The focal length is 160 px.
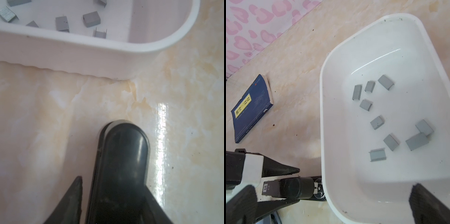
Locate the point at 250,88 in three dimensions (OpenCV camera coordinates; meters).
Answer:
(-0.295, -0.077, 0.520)

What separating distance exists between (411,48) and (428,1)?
0.324ft

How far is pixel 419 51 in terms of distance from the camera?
235 millimetres

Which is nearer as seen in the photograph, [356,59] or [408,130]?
[408,130]

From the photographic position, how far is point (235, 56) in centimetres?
70.2

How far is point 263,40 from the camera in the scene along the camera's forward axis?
2.074 ft

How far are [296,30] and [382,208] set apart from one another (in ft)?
1.719

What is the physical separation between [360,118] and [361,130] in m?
0.020

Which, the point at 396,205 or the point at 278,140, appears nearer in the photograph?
the point at 396,205

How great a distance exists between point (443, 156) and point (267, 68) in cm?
55.6

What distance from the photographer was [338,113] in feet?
0.884

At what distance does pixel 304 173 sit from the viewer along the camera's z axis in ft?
1.024

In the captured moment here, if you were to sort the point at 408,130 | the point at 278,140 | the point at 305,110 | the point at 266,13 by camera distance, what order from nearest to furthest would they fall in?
the point at 408,130
the point at 305,110
the point at 278,140
the point at 266,13

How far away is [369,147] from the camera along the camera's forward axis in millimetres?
250

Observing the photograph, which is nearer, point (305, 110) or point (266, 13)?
point (305, 110)

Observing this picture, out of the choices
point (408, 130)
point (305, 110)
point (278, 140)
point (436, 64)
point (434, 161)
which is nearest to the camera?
point (436, 64)

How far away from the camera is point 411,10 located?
0.934 feet

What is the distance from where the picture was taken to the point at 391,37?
0.250 meters

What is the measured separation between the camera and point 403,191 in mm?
209

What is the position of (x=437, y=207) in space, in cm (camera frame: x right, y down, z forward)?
(4.5, 4.1, 7.7)

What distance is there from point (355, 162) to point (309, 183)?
0.077 metres

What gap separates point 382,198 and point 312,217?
0.131 m

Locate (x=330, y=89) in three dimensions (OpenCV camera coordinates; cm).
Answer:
(-1.4, -3.8, 27.5)
